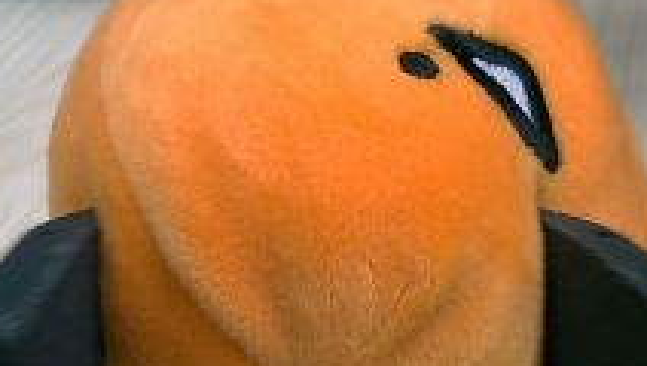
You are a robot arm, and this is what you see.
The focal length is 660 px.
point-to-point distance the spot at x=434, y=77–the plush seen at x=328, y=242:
0.029 m.
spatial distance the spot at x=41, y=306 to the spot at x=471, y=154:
0.055 m.
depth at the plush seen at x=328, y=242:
0.078 m.
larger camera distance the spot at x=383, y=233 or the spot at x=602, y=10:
The spot at x=602, y=10.
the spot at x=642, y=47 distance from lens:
0.280 m.
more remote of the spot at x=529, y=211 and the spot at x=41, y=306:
The spot at x=529, y=211.
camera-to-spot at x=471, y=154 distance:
0.086 m.
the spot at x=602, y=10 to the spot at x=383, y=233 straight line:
0.257 m.
